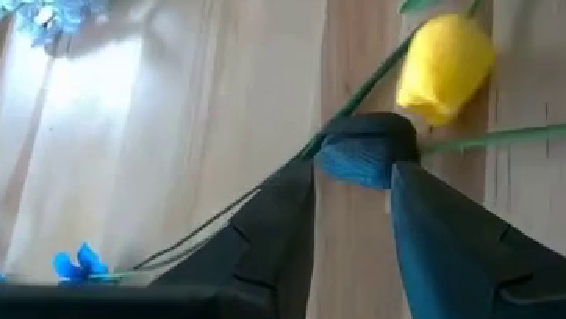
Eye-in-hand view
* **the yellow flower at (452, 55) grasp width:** 3.3cm
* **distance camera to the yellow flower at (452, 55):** 20.6cm
